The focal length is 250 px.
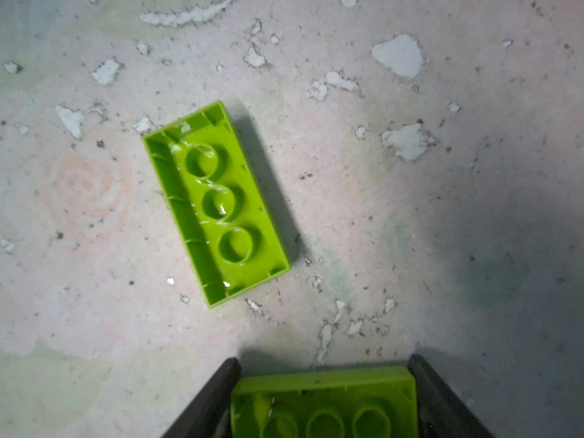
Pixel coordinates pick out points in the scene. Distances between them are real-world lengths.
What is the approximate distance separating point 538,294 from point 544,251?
17 mm

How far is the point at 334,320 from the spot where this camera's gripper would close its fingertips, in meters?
0.02

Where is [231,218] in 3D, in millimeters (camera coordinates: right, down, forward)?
(-22, 0, 95)

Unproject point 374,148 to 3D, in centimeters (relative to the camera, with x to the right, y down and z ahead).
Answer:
(3.5, -2.8, 10.1)

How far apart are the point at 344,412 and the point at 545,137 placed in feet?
0.43

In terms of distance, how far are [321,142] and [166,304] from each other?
3.51 inches

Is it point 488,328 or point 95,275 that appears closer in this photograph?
point 488,328

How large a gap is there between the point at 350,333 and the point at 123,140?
0.12 metres

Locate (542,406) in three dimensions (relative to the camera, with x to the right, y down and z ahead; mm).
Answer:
(99, 69, 83)

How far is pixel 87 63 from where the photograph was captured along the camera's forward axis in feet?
0.40

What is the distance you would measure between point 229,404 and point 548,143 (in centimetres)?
15.5

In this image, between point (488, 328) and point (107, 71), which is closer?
point (488, 328)

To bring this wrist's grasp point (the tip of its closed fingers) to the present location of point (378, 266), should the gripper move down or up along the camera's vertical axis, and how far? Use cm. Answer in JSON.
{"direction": "up", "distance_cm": 3.6}

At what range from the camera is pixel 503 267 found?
0.09 m

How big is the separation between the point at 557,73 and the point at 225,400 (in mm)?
176

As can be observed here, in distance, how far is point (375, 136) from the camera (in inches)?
4.01

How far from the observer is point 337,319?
0.10 meters

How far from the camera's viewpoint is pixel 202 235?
0.320ft

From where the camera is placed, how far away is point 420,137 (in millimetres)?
99

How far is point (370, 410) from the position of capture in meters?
0.08

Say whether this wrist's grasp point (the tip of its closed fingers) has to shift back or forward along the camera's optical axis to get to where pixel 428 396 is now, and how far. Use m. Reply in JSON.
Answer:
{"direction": "back", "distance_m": 0.022}

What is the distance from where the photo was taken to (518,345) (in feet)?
0.28

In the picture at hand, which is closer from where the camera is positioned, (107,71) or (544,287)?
(544,287)

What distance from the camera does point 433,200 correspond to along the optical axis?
0.316ft

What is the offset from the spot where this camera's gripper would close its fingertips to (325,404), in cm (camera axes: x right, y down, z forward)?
(0.1, 0.6, -0.9)
